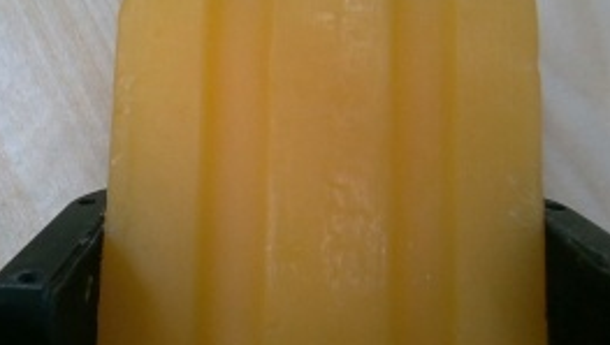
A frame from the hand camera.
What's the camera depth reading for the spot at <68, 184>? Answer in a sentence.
Along the camera's viewing axis, the spot at <68, 184> is 0.114 m out.

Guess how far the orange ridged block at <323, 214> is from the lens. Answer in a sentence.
The distance between the lens and the orange ridged block at <323, 214> is 0.077 m.

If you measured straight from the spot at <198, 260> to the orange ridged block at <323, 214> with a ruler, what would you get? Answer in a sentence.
The Euclidean distance from the spot at <198, 260> to the orange ridged block at <323, 214> measures 0.020 m.

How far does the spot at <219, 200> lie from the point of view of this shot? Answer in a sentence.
Seen from the camera, the spot at <219, 200> lies at a depth of 0.077 m.

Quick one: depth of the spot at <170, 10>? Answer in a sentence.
From where the picture was taken, the spot at <170, 10> is about 0.080 m away.

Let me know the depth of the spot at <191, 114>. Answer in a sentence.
The spot at <191, 114> is at a depth of 0.078 m.

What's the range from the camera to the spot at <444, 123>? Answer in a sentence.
The spot at <444, 123> is at a depth of 0.082 m.

